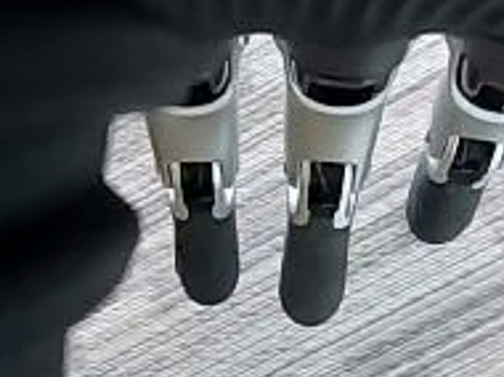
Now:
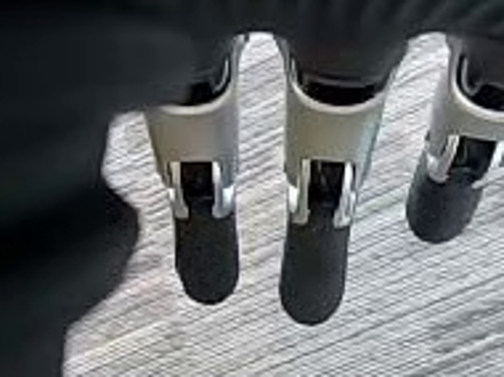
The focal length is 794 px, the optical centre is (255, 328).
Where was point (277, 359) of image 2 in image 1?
out of view
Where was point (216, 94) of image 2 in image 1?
on the gripper
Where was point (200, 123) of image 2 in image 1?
on the gripper
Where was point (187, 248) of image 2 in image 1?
on the gripper
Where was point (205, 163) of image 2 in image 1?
on the gripper
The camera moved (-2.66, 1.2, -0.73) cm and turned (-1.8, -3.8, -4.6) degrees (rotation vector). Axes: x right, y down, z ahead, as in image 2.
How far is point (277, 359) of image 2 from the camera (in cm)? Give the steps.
Same point in image 1: out of view, so can't triangulate
Depth by eye ≈ 57.8 cm
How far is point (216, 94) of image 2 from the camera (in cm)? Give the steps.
Same point in image 1: it moves with the camera, so can't triangulate
Depth by eye ≈ 12.2 cm
